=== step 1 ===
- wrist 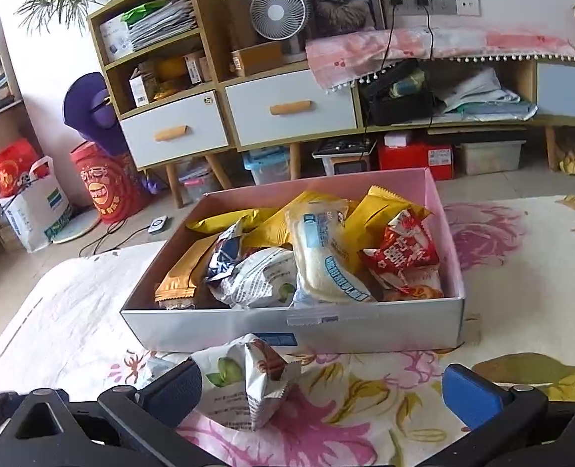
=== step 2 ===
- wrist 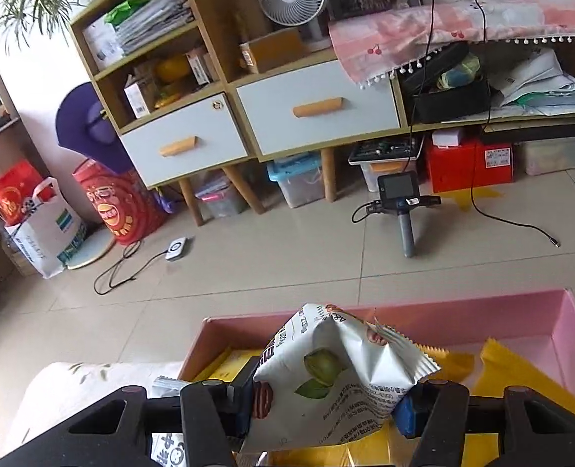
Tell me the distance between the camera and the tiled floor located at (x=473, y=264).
27.0 inches
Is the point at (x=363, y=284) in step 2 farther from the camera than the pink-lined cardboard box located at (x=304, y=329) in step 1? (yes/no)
yes
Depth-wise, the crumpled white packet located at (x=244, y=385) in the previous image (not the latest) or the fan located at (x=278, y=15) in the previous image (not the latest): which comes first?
the crumpled white packet
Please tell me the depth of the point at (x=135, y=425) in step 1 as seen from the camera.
2.6 inches
